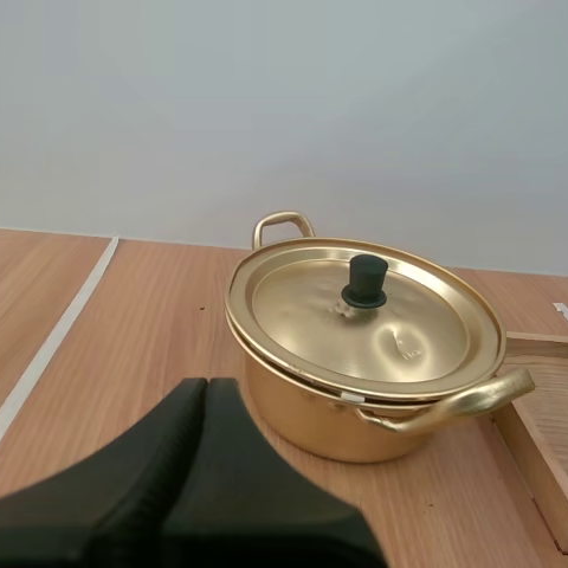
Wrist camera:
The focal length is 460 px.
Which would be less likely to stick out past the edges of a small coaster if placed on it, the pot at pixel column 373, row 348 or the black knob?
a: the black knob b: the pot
a
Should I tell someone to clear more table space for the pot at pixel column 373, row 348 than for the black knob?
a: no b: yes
b
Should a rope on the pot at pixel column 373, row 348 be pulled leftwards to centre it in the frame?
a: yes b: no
a
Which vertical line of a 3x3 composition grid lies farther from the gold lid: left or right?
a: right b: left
b
